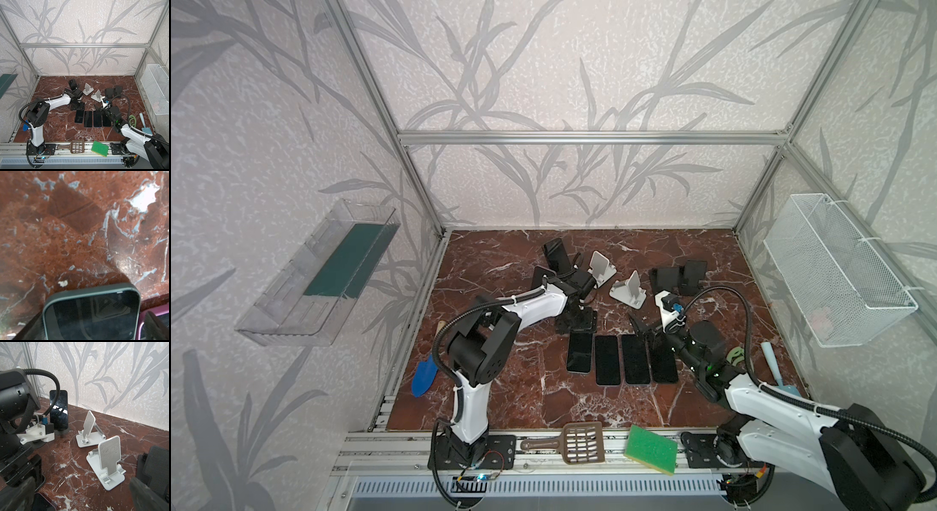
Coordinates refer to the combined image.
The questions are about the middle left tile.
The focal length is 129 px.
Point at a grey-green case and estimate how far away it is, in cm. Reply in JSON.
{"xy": [90, 330], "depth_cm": 9.7}
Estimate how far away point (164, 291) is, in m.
0.117
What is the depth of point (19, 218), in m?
0.072
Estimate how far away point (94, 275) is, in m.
0.095
